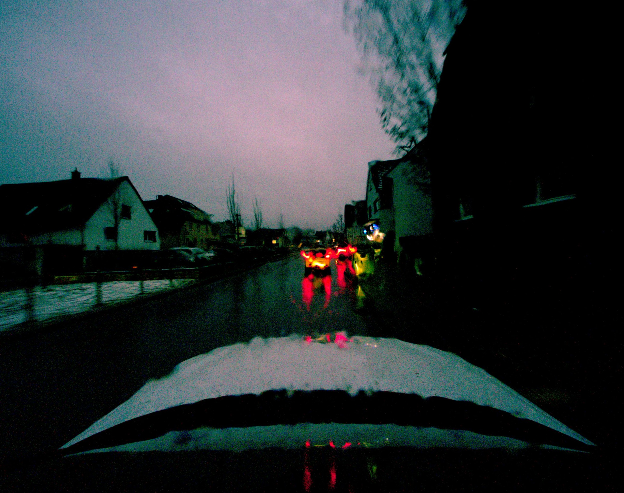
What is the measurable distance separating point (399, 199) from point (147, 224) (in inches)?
1095

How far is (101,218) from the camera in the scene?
2298 cm

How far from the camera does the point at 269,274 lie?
13512 millimetres

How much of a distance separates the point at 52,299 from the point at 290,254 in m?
34.2

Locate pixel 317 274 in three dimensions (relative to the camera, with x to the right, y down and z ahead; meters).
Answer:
(0.32, 1.64, 14.17)

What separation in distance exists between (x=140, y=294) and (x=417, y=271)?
35.9 ft

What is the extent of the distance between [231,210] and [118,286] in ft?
31.9

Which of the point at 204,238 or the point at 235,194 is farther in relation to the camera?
the point at 204,238

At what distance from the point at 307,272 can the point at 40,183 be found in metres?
32.7

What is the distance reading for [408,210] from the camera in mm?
17567

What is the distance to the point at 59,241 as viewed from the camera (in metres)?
21.8

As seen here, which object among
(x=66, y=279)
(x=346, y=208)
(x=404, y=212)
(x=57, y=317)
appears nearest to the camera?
(x=57, y=317)

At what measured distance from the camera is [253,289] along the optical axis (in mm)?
8917

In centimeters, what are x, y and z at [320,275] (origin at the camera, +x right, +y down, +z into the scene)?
(56, 172, 1422)

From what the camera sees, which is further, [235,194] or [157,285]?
[235,194]

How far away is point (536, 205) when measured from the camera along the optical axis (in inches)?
245

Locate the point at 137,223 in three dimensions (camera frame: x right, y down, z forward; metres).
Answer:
(-19.18, -2.55, 26.86)

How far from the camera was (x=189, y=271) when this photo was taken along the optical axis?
37.3 ft

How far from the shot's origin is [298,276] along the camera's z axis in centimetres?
1197

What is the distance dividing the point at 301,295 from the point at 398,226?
12.5 meters

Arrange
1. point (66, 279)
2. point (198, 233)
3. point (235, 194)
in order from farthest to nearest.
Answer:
point (198, 233)
point (235, 194)
point (66, 279)

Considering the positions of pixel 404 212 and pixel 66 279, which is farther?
pixel 404 212

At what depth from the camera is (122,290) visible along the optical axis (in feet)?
29.6
